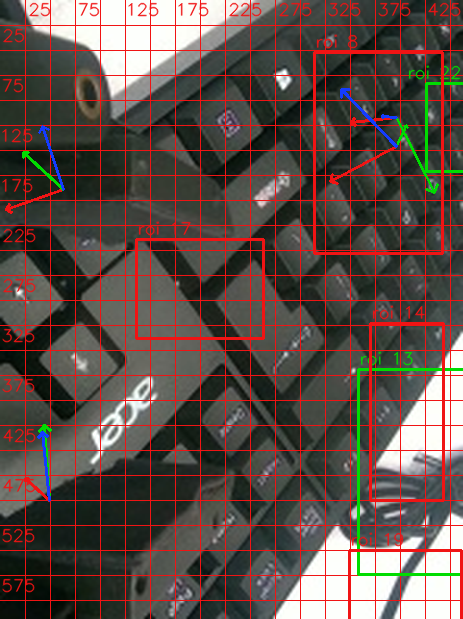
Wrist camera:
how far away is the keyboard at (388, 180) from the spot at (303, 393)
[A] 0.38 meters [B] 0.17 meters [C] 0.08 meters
C
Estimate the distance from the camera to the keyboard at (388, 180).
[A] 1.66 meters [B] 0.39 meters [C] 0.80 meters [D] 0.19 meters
D
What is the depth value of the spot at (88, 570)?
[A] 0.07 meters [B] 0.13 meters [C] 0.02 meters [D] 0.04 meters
A
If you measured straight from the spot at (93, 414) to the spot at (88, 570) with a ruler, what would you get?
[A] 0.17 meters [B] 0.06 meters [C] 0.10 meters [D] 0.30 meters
B
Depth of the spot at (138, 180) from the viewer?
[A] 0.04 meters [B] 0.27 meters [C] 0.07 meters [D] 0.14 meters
C
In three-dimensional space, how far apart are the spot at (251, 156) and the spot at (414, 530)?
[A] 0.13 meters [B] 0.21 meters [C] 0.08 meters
A
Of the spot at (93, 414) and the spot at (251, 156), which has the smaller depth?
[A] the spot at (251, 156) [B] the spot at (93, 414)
B
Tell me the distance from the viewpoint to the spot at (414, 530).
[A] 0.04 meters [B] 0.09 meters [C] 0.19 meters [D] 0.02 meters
C
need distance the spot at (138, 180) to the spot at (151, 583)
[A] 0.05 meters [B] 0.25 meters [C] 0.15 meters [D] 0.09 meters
A
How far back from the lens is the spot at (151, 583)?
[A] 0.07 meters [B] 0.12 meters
A
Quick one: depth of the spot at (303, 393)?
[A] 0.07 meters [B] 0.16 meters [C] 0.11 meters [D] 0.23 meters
B
